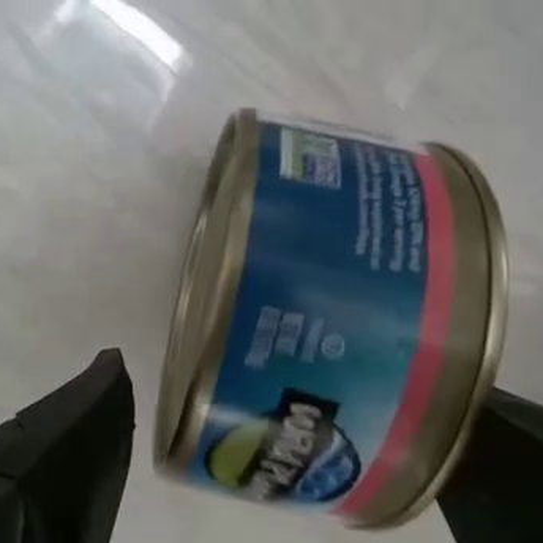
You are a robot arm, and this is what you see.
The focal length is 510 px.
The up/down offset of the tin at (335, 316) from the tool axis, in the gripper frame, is 1 inch up.
